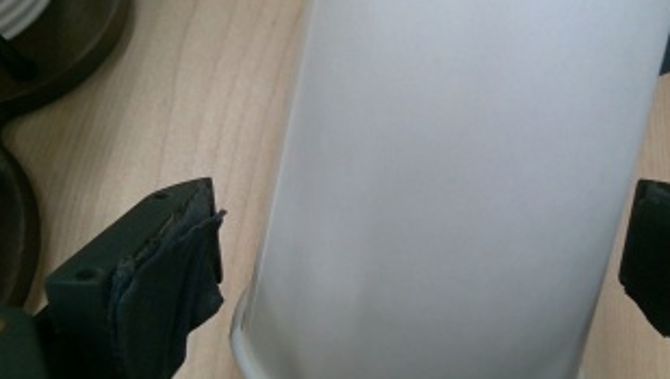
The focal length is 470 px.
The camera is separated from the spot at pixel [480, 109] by 52 millimeters.
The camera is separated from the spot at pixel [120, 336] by 64 millimeters.
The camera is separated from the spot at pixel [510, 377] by 61 millimeters.
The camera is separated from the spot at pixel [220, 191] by 173 millimeters.
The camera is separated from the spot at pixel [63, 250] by 162 millimeters.
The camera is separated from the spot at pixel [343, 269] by 60 millimeters.
